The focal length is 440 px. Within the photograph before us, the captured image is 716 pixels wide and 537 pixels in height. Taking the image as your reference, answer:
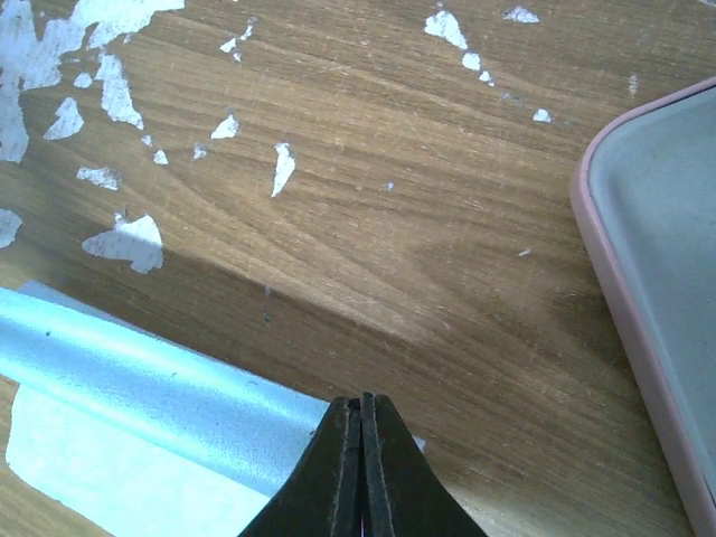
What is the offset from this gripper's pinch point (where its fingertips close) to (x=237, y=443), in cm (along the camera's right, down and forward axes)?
(-2.9, 0.7, 0.6)

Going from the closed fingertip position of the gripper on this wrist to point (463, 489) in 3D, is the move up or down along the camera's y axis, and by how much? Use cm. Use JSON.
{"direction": "down", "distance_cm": 2.4}

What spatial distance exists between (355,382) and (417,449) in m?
0.054

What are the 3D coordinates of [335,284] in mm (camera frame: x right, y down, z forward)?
(-7, 4, 123)

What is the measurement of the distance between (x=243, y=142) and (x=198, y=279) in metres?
0.044

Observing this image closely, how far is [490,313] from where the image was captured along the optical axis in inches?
4.38

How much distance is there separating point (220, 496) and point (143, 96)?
13.0cm

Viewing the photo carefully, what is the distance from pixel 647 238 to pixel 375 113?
0.075 m

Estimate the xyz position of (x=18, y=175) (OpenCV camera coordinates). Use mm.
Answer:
(-126, -35, 159)

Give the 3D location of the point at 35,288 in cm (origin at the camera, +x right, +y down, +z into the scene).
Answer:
(-11.1, 0.6, 14.9)

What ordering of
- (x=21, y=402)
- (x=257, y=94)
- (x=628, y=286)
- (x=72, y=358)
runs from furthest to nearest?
(x=21, y=402), (x=257, y=94), (x=72, y=358), (x=628, y=286)

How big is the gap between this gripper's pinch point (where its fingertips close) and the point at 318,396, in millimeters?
31

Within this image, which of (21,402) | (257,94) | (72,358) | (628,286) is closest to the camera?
(628,286)

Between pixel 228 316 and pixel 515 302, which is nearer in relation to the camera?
pixel 515 302

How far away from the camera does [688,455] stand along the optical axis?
0.085 metres

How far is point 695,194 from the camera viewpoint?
0.097 meters

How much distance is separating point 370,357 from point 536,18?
0.097 m

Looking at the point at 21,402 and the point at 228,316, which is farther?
the point at 21,402

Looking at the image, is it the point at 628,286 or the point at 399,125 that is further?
the point at 399,125

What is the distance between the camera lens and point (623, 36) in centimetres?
10.4

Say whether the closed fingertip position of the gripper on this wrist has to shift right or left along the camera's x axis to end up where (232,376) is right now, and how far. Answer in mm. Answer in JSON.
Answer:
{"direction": "left", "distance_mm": 31}

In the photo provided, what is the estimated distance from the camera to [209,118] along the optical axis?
0.136 m

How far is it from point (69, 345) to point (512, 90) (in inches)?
5.16

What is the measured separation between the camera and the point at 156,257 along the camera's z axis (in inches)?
5.55

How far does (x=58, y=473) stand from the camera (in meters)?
0.151

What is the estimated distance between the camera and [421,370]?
116 mm

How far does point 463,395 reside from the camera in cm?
11.3
